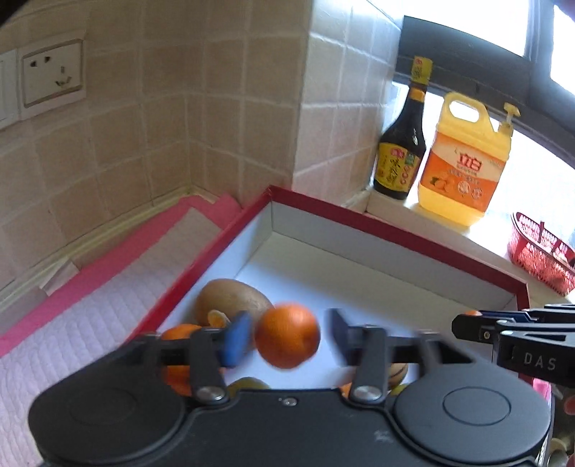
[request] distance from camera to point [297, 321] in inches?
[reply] approx. 5.1 inches
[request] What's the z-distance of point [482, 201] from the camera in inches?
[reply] approx. 15.1 inches
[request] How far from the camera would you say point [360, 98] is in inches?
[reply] approx. 12.5 inches
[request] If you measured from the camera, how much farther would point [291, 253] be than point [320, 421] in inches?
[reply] approx. 9.8 inches
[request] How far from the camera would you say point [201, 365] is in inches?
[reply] approx. 2.9 inches
